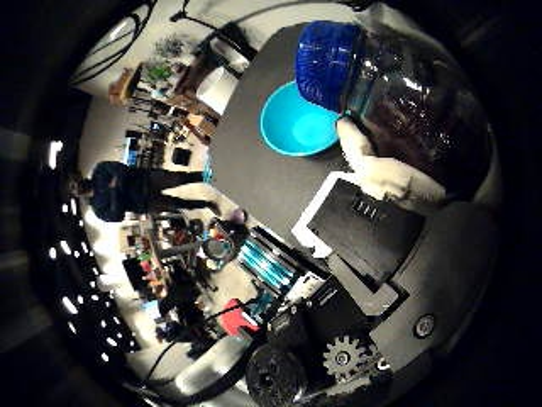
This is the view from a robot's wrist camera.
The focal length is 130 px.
Question: Depth reading at the point at (282, 163)?
Options: 0.15 m | 0.32 m | 0.66 m | 0.07 m
Answer: 0.32 m

Question: Tell me the distance from the viewpoint to the point at (221, 144).
Options: 0.45 m | 0.27 m
Answer: 0.45 m

Question: checking depth order, the point at (146, 180) or the point at (287, 265) nearer the camera?
Options: the point at (287, 265) | the point at (146, 180)
Answer: the point at (287, 265)

Question: Is the point at (251, 107) more remote from the camera than the point at (202, 219)?
Options: No | Yes
Answer: No

Question: Depth estimate for the point at (207, 204), please.
Options: 0.97 m | 1.83 m | 3.45 m | 6.50 m
Answer: 1.83 m

Question: Not the pixel distance, the real one: how far is the point at (287, 265) from the point at (282, 163)?
Options: 0.15 m | 0.32 m
Answer: 0.32 m

